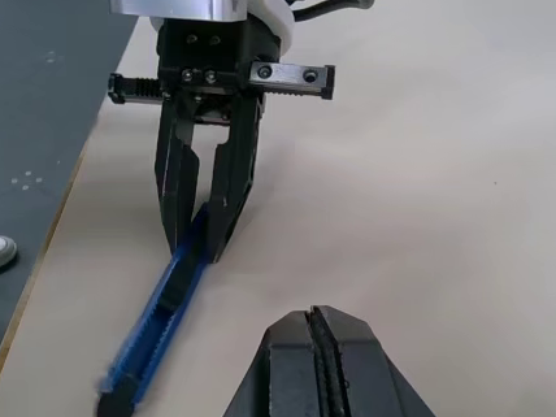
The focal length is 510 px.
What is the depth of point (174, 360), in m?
0.20
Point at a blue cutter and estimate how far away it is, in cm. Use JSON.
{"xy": [134, 368], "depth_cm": 18.8}
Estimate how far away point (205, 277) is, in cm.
22.7
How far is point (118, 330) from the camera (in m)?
0.21
